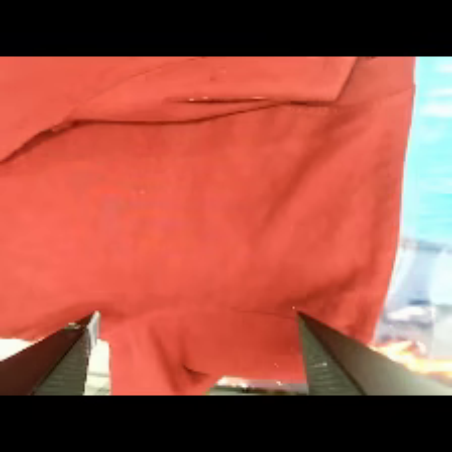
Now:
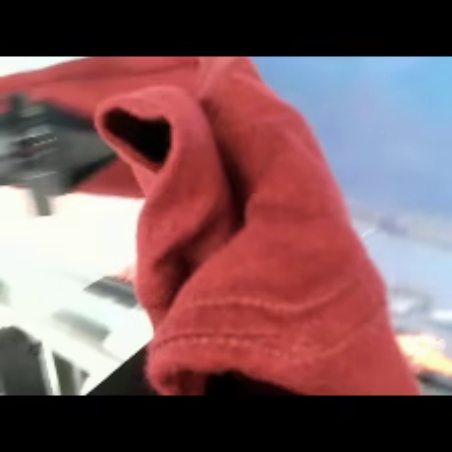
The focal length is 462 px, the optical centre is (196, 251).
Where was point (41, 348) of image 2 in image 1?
out of view
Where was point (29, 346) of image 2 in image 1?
out of view
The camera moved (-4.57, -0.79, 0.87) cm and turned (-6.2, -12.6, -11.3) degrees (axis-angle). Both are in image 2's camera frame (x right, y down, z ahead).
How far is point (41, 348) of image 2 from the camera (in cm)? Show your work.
In image 1: out of view, so can't triangulate
Depth ~ 71.9 cm
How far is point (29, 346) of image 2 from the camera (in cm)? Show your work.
In image 1: out of view, so can't triangulate
Depth ~ 72.1 cm
